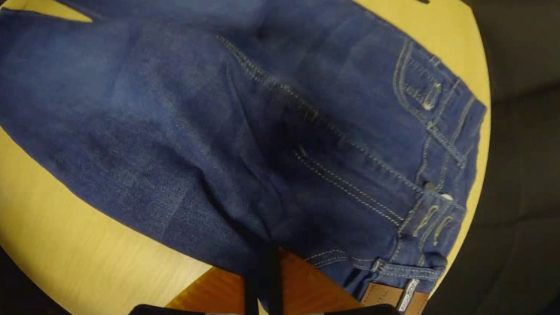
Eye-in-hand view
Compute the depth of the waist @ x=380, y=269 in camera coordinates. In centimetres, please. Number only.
13.9
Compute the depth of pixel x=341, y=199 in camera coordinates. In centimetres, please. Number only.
14.6
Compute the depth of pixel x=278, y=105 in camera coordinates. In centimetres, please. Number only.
15.7
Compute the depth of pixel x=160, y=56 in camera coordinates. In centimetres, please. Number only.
14.8
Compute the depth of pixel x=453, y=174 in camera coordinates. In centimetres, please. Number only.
15.8
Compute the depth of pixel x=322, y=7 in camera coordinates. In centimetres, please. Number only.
18.8
